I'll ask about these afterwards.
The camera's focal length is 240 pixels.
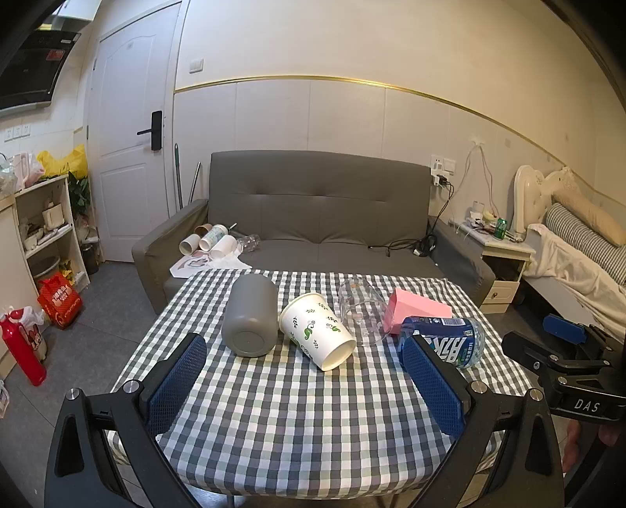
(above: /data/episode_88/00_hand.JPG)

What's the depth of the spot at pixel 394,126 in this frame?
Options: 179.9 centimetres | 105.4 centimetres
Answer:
105.4 centimetres
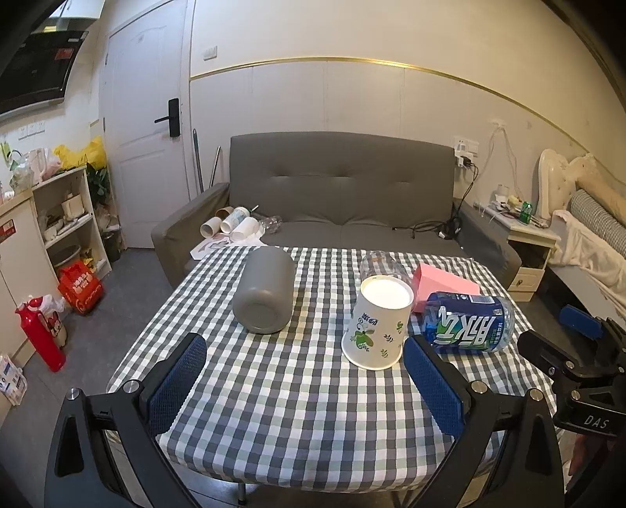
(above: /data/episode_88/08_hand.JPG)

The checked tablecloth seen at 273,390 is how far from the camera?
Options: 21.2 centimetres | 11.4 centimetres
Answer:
21.2 centimetres
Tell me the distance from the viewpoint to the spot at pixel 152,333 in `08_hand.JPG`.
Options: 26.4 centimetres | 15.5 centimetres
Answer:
26.4 centimetres
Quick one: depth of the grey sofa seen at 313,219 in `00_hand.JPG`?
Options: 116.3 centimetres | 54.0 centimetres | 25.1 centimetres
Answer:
116.3 centimetres
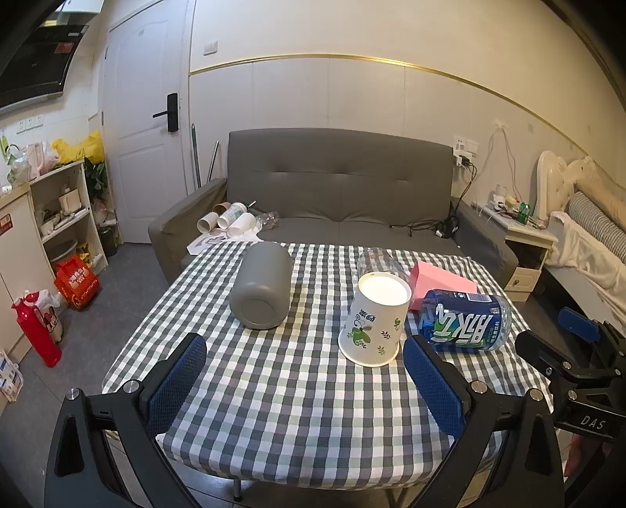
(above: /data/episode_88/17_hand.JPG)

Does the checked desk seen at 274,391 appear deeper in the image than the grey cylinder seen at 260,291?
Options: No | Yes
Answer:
No
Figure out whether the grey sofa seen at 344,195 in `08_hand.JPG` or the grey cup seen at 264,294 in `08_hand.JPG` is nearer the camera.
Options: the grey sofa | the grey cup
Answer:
the grey cup
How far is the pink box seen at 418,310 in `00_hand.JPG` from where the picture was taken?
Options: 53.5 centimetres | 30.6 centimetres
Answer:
30.6 centimetres
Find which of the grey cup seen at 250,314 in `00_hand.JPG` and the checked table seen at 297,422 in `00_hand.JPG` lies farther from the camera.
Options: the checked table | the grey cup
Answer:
the grey cup
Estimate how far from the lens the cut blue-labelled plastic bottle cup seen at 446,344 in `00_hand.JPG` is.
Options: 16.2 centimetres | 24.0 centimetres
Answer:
24.0 centimetres
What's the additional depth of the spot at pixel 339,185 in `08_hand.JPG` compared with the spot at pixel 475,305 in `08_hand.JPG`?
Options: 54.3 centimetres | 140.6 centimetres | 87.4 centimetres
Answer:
87.4 centimetres
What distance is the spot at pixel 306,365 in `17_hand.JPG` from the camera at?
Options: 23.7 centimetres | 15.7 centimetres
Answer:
23.7 centimetres
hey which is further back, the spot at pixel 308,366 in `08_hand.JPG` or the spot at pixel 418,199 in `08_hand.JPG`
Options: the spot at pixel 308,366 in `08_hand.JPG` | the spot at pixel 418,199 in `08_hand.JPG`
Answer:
the spot at pixel 418,199 in `08_hand.JPG`
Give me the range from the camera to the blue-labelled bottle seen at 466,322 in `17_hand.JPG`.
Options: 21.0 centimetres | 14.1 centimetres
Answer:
21.0 centimetres
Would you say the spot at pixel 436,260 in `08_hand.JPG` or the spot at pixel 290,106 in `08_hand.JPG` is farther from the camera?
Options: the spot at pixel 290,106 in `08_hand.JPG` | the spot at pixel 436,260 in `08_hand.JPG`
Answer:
the spot at pixel 290,106 in `08_hand.JPG`
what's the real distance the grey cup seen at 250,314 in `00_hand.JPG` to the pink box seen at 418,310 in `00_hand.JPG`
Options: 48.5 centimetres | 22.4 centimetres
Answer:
22.4 centimetres
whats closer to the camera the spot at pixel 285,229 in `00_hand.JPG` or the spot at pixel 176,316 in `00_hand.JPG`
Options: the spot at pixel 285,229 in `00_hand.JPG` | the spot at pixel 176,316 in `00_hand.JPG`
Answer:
the spot at pixel 176,316 in `00_hand.JPG`
